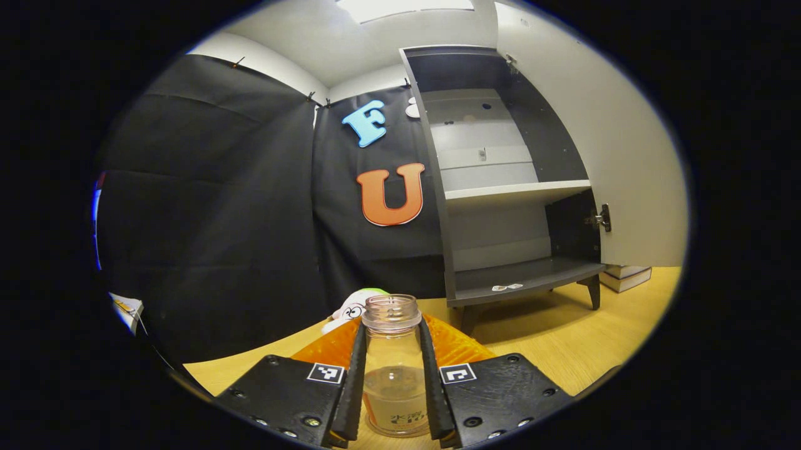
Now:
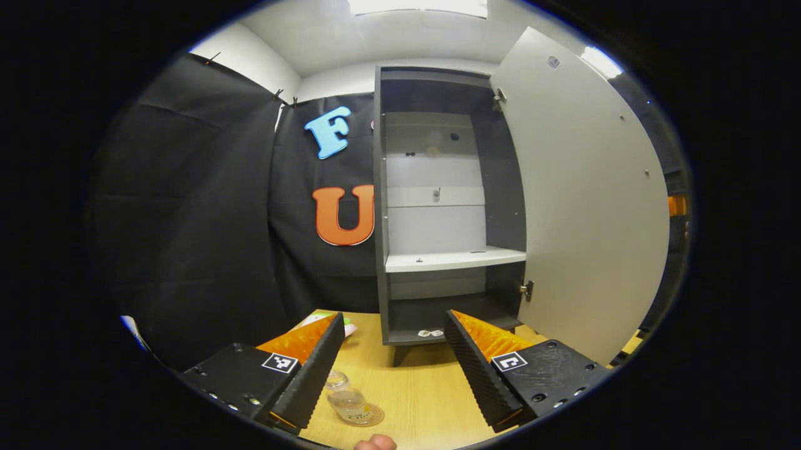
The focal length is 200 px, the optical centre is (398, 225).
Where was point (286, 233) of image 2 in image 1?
[331, 219]
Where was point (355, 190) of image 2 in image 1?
[400, 170]
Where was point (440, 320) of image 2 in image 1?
[512, 279]
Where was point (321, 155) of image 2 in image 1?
[362, 143]
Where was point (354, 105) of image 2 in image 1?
[386, 98]
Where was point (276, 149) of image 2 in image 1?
[317, 143]
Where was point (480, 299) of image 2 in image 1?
[550, 260]
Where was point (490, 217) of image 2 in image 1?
[540, 170]
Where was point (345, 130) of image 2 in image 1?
[382, 119]
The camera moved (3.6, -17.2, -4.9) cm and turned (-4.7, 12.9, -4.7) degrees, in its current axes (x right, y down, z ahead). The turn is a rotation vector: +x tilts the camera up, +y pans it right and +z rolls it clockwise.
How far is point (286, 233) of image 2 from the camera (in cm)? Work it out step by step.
In image 1: (331, 219)
Lens distortion: too large to triangulate
Depth ≈ 82.6 cm
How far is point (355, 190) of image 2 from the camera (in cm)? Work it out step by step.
In image 1: (400, 170)
Lens distortion: too large to triangulate
Depth ≈ 84.1 cm
